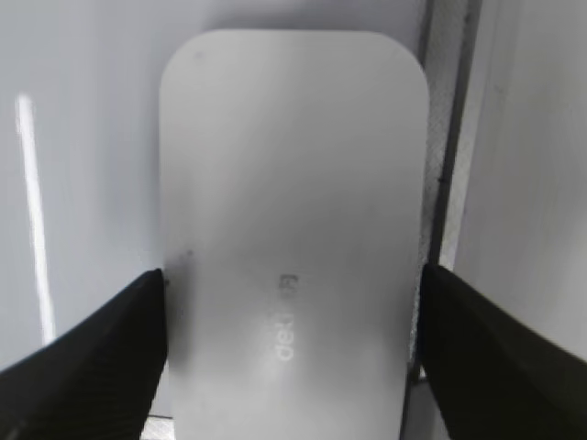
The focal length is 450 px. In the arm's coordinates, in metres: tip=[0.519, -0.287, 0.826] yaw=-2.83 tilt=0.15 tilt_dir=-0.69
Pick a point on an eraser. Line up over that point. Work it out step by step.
Eraser: pixel (293, 202)
Spot straight below the gripper: (291, 297)
Error right in the picture ≈ 0.001 m
Error up in the picture ≈ 0.028 m
Picture right, in the arm's axes = (cos(yaw), sin(yaw)) = (cos(-2.83), sin(-2.83)) = (-0.952, -0.307)
Picture up, in the arm's axes = (-sin(yaw), cos(yaw)) = (0.307, -0.952)
Move = error right · picture right + error up · picture up = 0.001 · (-0.952, -0.307) + 0.028 · (0.307, -0.952) = (0.008, -0.027) m
New position = tip + move = (0.519, -0.287) + (0.008, -0.027) = (0.527, -0.314) m
Length of the move = √(0.008² + (-0.027)²) = 0.028 m
Lined up before moving (within 0.02 m)? 0.028 ≥ 0.02, so no
